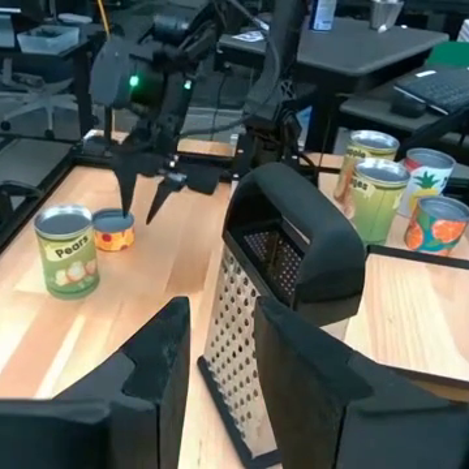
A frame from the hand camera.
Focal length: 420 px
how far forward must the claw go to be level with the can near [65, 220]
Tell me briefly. Approx. 370mm.
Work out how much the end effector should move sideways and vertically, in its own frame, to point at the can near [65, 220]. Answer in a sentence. Move 145mm left and 92mm down.
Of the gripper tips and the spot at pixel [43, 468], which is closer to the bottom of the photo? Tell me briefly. The spot at pixel [43, 468] is closer to the bottom edge than the gripper tips.
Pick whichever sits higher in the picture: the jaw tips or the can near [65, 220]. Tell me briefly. In the picture, the can near [65, 220] appears higher than the jaw tips.
